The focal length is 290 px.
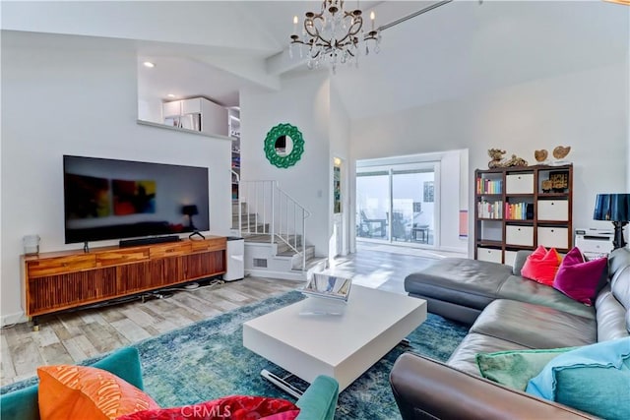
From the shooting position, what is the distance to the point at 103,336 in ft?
8.28

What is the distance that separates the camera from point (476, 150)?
4.77m

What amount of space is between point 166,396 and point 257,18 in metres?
4.69

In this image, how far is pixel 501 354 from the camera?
3.30 ft

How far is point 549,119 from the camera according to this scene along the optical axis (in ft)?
13.5

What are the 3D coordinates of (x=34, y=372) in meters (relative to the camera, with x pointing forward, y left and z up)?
(2.04, 1.99, -1.15)

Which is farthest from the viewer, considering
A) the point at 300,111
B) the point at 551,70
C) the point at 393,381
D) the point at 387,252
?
the point at 387,252

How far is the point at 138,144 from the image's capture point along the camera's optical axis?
3742 millimetres

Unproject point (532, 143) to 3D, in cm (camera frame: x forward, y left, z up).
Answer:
(427, -323, 100)

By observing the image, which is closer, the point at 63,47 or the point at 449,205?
the point at 63,47

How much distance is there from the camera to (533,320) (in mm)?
1812

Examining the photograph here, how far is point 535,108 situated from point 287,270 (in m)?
4.39

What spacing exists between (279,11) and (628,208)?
4686 mm

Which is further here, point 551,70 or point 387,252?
point 387,252

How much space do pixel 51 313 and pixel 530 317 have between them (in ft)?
14.2

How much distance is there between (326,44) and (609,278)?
323 centimetres

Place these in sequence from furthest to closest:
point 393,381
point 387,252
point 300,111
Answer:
1. point 387,252
2. point 300,111
3. point 393,381

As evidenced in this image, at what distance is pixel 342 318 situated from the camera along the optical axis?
77.4 inches

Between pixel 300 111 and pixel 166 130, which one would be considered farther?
pixel 300 111

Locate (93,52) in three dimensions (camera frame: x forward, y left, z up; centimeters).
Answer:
(334, 258, 183)

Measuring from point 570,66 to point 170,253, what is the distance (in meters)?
5.84

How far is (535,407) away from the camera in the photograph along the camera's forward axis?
0.78 m

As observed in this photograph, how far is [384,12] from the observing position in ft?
13.0
